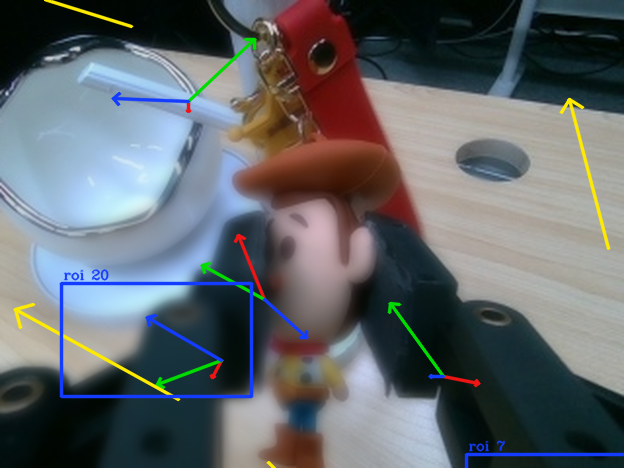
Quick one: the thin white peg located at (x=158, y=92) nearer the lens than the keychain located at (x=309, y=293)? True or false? false
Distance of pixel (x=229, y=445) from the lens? Pixel (x=229, y=445) sits about 200 mm away.
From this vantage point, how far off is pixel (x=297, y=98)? It's 105 mm away.
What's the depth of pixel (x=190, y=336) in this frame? That's 64 mm.
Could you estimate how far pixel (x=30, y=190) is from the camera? Roughly 238 mm from the viewpoint.
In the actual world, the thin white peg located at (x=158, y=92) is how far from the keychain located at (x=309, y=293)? They're about 77 mm apart.
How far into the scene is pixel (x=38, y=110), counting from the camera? I'd say 241 mm.
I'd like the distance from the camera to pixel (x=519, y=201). Looks like 291 mm.
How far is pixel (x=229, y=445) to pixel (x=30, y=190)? I get 184 mm.
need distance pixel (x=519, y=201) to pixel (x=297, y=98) About 234 mm, straight-line.
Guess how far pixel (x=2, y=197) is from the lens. Depth: 208 mm.
